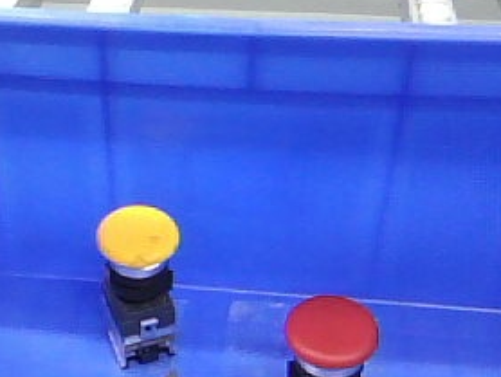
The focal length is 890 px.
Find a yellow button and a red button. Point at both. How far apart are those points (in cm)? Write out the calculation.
Yellow button: pixel (137, 233), depth ~ 41.5 cm
Red button: pixel (332, 332), depth ~ 36.7 cm
Gap in the image plane ~ 9.0 cm
Depth gap = 41.5 - 36.7 = 4.8 cm
Distance = sqrt(gap in the image plane**2 + depth gap**2) = sqrt(9.0**2 + 4.8**2) = 10.2 cm
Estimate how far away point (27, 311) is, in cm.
48.6
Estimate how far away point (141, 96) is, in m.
0.42
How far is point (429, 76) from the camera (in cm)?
39.6
